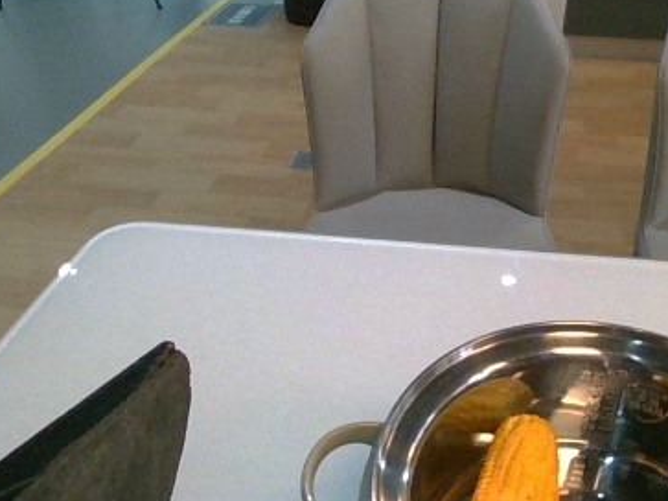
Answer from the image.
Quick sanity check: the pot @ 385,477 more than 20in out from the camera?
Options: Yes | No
No
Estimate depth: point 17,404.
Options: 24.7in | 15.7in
24.7in
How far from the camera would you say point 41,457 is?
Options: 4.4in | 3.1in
3.1in
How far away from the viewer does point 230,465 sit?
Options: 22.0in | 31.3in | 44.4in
22.0in
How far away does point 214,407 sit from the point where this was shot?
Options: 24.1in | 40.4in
24.1in
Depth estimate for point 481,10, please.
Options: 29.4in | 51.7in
51.7in
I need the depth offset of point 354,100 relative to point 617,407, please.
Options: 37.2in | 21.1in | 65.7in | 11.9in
37.2in
